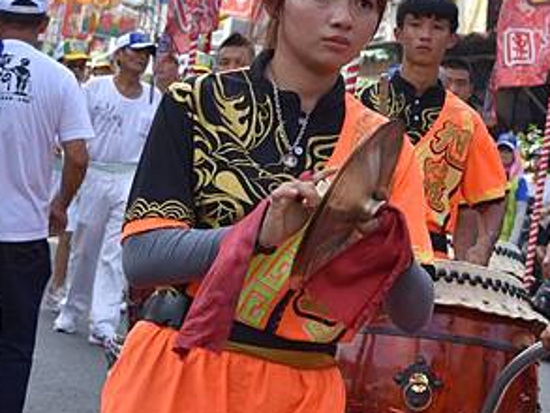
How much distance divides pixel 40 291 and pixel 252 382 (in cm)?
452

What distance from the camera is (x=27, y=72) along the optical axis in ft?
28.6

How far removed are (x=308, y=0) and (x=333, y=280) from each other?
2.22ft

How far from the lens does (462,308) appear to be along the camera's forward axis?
7.17 m

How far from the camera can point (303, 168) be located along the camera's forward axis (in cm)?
435

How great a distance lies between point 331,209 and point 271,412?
0.50 metres

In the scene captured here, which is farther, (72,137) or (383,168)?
(72,137)

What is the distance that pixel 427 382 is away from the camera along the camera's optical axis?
23.5 ft

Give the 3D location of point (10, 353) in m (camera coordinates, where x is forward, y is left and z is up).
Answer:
(8.52, 1.11, -0.62)

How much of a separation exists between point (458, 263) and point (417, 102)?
5.72ft

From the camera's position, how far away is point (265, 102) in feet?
14.4

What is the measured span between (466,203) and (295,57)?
4.82 meters

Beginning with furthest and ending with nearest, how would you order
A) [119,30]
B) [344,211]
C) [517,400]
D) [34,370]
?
[119,30] > [34,370] > [517,400] > [344,211]

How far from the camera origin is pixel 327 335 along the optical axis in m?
4.23

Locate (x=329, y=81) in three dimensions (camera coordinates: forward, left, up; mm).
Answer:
(4453, -121, 278)

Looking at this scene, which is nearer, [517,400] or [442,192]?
[517,400]

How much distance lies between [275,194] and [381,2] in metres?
0.72

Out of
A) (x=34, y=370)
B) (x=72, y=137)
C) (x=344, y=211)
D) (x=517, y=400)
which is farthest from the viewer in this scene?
(x=34, y=370)

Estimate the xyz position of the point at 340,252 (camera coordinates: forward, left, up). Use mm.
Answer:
(4032, -132, -93)

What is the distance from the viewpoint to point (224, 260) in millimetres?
3979

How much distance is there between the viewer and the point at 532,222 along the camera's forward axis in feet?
43.8

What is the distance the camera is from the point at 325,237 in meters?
3.98

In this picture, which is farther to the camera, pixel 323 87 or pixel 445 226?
pixel 445 226
